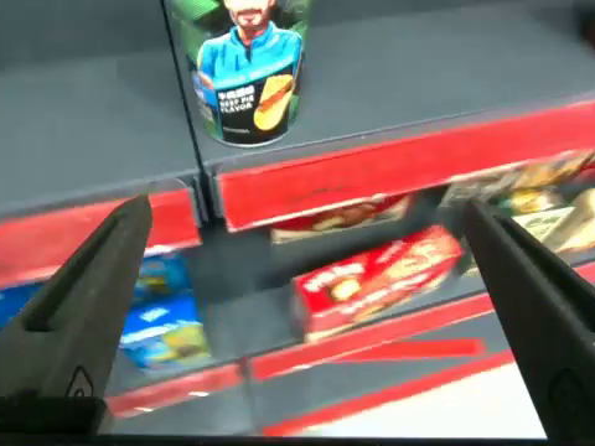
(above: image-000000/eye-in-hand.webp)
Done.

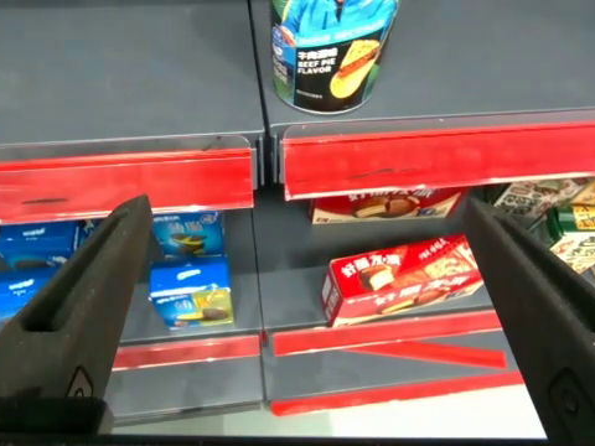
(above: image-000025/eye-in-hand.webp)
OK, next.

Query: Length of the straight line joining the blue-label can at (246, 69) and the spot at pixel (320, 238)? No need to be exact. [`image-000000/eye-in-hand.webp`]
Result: 50 centimetres.
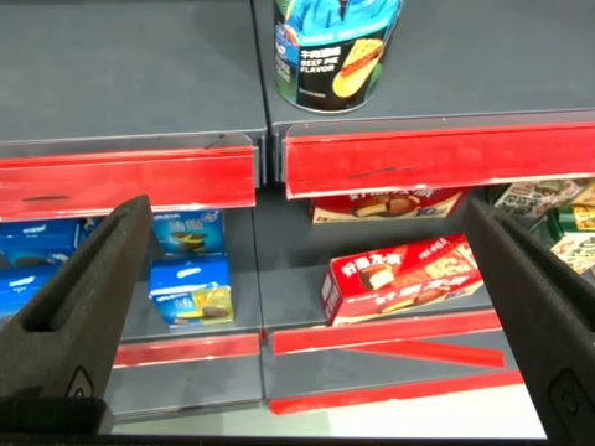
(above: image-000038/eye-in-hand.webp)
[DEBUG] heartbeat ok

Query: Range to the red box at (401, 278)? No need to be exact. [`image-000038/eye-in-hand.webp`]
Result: 53 centimetres.
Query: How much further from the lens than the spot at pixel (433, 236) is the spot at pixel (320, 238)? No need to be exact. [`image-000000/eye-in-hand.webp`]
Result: 12 centimetres.
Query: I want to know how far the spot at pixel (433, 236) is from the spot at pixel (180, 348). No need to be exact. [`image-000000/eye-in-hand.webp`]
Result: 38 centimetres.
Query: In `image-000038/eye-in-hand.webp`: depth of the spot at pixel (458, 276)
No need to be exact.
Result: 55 centimetres.
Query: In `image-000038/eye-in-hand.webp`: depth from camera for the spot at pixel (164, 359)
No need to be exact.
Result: 59 centimetres.
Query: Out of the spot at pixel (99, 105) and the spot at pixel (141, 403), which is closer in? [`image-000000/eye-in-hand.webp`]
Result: The spot at pixel (99, 105).
